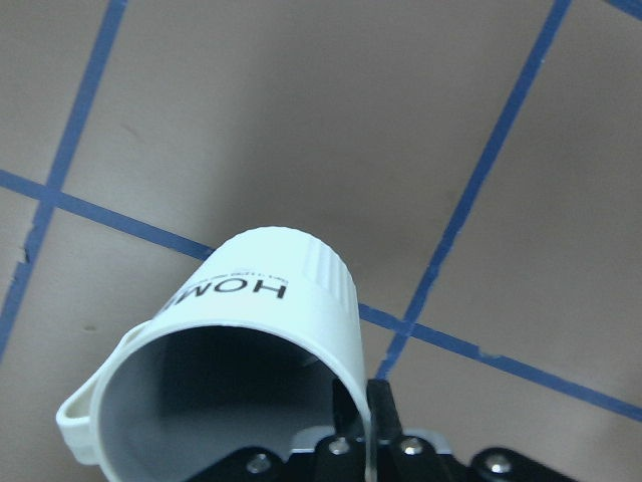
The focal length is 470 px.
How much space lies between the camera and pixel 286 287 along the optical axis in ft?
0.478

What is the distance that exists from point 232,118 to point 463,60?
0.478 ft

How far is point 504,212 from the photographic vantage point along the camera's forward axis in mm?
303

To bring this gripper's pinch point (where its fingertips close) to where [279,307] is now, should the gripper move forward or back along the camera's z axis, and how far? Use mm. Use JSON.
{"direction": "back", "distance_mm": 27}

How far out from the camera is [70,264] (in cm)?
29.1

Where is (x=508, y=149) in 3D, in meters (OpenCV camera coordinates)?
(0.117, -0.060, 0.296)

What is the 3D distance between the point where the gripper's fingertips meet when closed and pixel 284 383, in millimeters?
60

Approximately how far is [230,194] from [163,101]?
6.7 centimetres

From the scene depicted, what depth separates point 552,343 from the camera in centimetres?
32.2

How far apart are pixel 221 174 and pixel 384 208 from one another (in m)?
0.105

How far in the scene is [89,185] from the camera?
0.283 m

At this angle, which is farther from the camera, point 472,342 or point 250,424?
point 472,342

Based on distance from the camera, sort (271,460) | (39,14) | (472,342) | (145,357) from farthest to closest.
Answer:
(472,342)
(39,14)
(145,357)
(271,460)

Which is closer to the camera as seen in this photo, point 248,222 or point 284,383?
point 284,383

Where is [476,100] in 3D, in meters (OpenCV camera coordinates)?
(0.095, -0.088, 0.289)

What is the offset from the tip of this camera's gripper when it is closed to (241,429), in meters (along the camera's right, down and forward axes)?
(-0.045, 0.016, 0.024)

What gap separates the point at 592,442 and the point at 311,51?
0.336m

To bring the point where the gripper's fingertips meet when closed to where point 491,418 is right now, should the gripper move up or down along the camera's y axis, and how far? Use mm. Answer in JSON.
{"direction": "down", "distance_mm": 67}

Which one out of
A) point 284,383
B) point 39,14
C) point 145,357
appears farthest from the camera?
point 39,14

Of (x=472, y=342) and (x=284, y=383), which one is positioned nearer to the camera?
(x=284, y=383)

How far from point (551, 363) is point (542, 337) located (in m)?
0.020

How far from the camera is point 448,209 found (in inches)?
11.84

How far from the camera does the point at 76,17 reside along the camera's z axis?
266 mm

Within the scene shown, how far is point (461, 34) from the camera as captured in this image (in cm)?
28.2

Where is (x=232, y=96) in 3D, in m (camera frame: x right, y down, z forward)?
(-0.055, -0.088, 0.280)

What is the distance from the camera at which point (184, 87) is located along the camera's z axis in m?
0.277

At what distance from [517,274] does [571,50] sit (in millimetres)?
144
